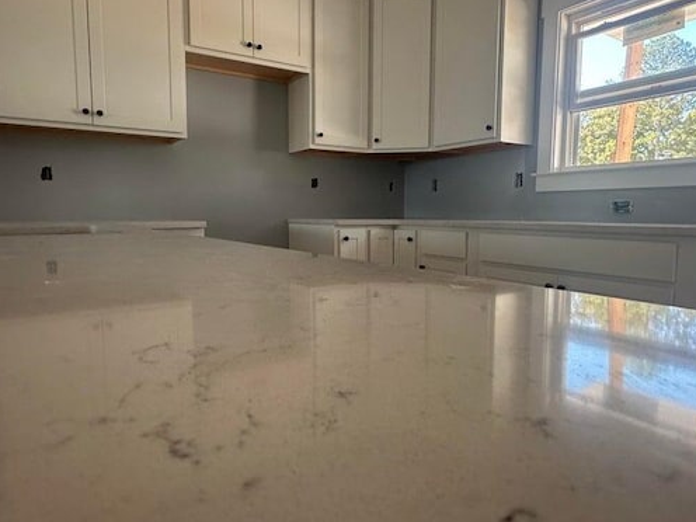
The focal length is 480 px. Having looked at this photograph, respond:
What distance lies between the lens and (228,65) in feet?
9.77

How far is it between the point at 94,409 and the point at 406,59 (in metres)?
3.33

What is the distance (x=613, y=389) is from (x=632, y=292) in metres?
1.88

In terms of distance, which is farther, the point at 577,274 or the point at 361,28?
the point at 361,28

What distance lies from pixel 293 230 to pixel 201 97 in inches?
41.7

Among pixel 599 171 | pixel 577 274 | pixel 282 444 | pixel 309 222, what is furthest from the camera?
pixel 309 222

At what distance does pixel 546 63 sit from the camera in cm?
279

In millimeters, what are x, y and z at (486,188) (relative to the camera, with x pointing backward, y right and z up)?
(-3252, 932, 489)

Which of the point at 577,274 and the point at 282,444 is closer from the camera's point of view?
the point at 282,444

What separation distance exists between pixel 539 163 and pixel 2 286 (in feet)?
9.35

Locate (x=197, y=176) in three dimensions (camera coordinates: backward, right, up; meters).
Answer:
(-3.08, -0.98, 0.55)

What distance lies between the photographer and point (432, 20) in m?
3.12

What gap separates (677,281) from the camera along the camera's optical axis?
1.77 m

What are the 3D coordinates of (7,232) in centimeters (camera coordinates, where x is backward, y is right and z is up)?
(-166, -121, 10)

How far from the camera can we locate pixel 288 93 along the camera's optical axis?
3.35 m

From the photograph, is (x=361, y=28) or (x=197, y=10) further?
(x=361, y=28)

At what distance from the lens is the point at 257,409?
24 cm

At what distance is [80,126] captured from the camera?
2.43 meters

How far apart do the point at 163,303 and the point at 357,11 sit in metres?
3.23

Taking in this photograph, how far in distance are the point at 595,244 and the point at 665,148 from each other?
2.62 feet

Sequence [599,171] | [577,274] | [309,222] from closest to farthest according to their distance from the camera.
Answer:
1. [577,274]
2. [599,171]
3. [309,222]

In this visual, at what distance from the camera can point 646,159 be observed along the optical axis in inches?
95.4

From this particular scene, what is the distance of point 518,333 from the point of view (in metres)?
0.38
